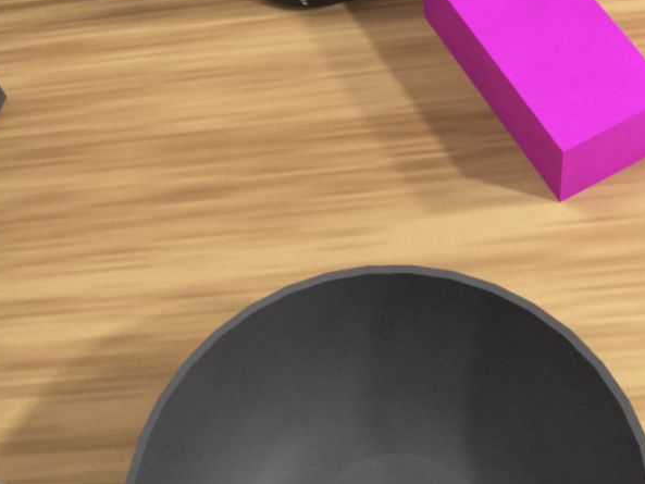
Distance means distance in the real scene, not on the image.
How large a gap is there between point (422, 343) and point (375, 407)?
2.9 centimetres

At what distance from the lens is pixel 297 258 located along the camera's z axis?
0.467 m

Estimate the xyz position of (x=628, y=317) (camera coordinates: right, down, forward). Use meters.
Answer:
(0.109, 0.027, 0.438)

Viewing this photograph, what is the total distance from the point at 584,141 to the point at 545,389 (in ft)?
0.302

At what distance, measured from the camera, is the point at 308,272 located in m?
0.464

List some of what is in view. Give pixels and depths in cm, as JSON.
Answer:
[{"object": "block", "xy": [545, 56], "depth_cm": 45.0}]

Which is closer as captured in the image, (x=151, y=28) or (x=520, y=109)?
(x=520, y=109)

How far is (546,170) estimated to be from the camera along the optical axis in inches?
18.04

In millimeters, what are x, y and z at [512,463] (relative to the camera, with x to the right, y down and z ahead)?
(63, 74, 410)

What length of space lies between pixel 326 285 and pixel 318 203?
0.265 feet

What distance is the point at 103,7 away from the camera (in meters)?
0.539

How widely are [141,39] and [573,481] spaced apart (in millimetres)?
265

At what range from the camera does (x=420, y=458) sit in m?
0.420

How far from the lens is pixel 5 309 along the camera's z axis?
0.475m

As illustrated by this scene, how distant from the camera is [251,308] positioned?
0.399m

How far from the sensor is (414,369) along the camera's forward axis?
42.0 centimetres
